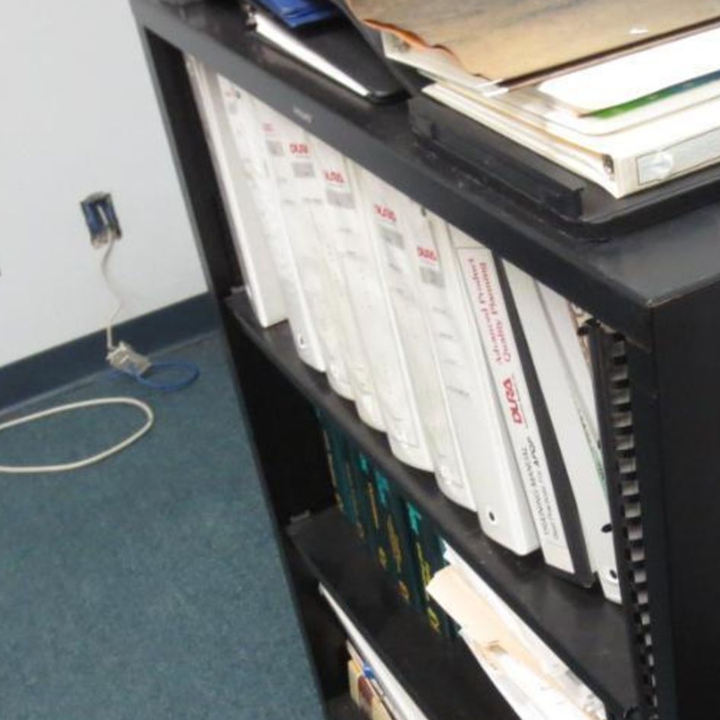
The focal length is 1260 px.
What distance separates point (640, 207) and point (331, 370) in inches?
23.2

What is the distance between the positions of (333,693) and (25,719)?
0.49 metres

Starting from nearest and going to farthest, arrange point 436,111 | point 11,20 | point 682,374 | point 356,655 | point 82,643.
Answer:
1. point 682,374
2. point 436,111
3. point 356,655
4. point 82,643
5. point 11,20

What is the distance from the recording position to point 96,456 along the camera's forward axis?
237cm

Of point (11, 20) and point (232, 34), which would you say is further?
point (11, 20)

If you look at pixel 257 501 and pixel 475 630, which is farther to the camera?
pixel 257 501

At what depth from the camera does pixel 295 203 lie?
1078mm

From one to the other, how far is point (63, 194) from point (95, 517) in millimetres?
670

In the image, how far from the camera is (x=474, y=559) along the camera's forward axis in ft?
3.03

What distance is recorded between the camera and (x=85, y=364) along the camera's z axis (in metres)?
2.64

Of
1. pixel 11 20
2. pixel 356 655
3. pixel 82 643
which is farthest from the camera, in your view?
pixel 11 20

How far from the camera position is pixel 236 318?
135cm

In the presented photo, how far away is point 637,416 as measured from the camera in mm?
580

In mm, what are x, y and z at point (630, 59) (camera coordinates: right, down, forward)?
(142, -157, 661)

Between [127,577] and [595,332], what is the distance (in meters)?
1.56

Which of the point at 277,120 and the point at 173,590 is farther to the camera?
the point at 173,590

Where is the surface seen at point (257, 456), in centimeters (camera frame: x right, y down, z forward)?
(-11, 11, 144)

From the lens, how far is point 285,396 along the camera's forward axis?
56.3 inches

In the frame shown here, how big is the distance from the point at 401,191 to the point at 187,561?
139 centimetres

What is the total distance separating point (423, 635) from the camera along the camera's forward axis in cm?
131

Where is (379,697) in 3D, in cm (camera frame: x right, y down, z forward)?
(2, 40, 147)

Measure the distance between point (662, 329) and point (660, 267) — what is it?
4 centimetres

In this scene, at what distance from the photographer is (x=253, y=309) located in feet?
4.34
